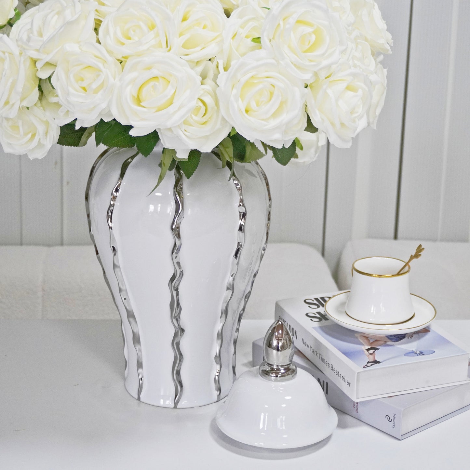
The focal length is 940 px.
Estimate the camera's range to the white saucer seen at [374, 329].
117.3 centimetres
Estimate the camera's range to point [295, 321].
126.4 centimetres
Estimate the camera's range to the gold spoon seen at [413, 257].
123.7 centimetres
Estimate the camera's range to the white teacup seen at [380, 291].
118.6 centimetres
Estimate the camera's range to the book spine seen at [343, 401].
118.3 centimetres
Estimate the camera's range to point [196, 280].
112.5 centimetres
